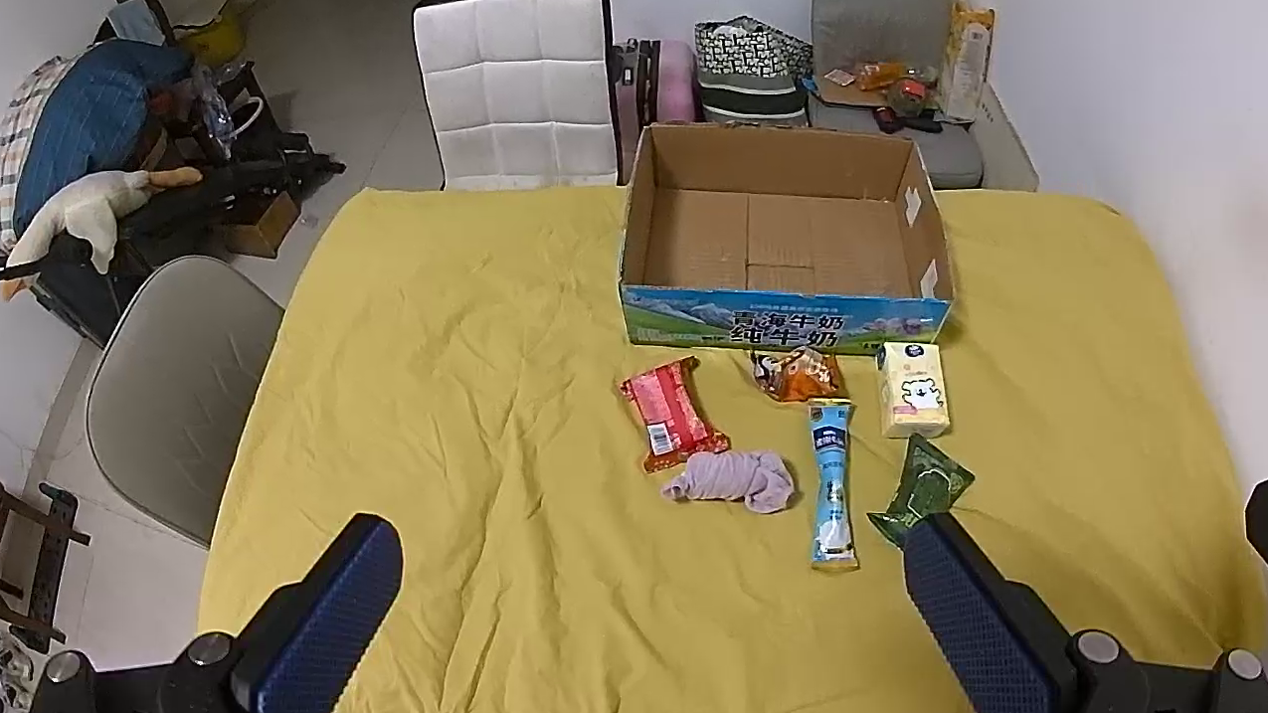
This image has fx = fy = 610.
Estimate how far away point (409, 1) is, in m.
3.03
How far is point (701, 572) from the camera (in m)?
0.53
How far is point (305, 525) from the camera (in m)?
0.56
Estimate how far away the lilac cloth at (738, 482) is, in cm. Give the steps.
True span ≈ 11.6 cm
Opposite edges: (671, 482), (792, 482)
Span in the image = 792 - 671 = 121 px
Depth = focal length * true span / span in the image = 610 * 11.6 / 121 = 58.5 cm
